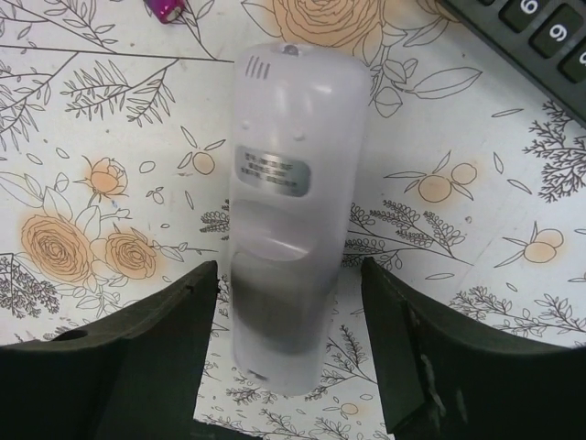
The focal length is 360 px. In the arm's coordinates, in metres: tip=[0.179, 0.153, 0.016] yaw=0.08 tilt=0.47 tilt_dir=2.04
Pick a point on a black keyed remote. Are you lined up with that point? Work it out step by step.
Black keyed remote: at (540, 37)
Where the gripper would land: (290, 270)
Gap right in the picture ≈ 0.068 m
Gap up in the picture ≈ 0.086 m
Picture right, in the arm's axes = (cos(yaw), sin(yaw)) = (cos(0.08), sin(0.08)) = (0.997, 0.080)
Picture up, in the arm's axes = (-sin(yaw), cos(yaw)) = (-0.080, 0.997)
Move = gap right * picture right + gap up * picture up = 0.068 * (0.997, 0.080) + 0.086 * (-0.080, 0.997) = (0.061, 0.091) m
New position = tip + move = (0.179, 0.153) + (0.061, 0.091) = (0.240, 0.244) m
Length of the move = sqrt(0.061^2 + 0.091^2) = 0.110 m
Lined up (within 0.02 m)? 0.110 >= 0.02, so no
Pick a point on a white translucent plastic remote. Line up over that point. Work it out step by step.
White translucent plastic remote: at (289, 137)
Where the gripper would land: (290, 270)
Gap right in the picture ≈ 0.005 m
Gap up in the picture ≈ 0.059 m
Picture right, in the arm's axes = (cos(yaw), sin(yaw)) = (cos(0.08), sin(0.08)) = (0.997, 0.080)
Picture up, in the arm's axes = (-sin(yaw), cos(yaw)) = (-0.080, 0.997)
Move = gap right * picture right + gap up * picture up = 0.005 * (0.997, 0.080) + 0.059 * (-0.080, 0.997) = (0.000, 0.059) m
New position = tip + move = (0.179, 0.153) + (0.000, 0.059) = (0.179, 0.212) m
Length of the move = sqrt(0.000^2 + 0.059^2) = 0.059 m
Lined up before moving (within 0.02 m)? 0.059 >= 0.02, so no
